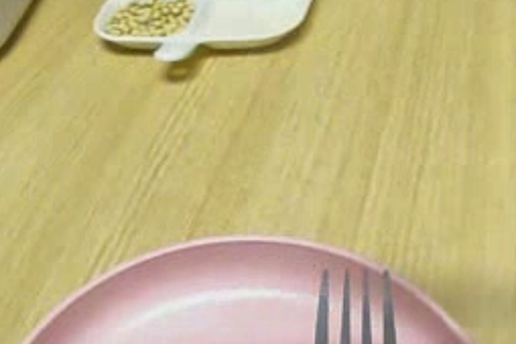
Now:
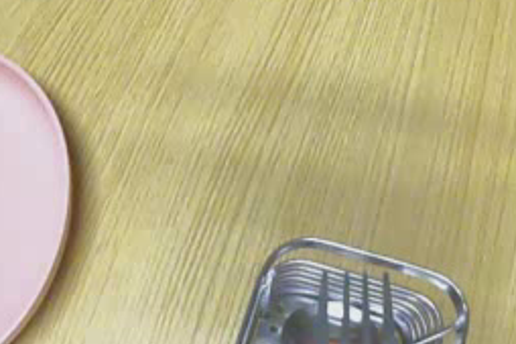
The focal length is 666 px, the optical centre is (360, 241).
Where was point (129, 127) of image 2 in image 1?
[502, 325]
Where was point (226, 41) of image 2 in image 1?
out of view
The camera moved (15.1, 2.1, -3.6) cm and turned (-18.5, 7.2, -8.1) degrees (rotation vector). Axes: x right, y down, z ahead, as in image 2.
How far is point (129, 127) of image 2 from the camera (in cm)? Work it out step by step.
Match in image 1: (502, 325)
Lens distortion: too large to triangulate
Depth ≈ 33.6 cm
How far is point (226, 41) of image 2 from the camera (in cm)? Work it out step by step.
Match in image 1: out of view, so can't triangulate
Depth ≈ 36.3 cm
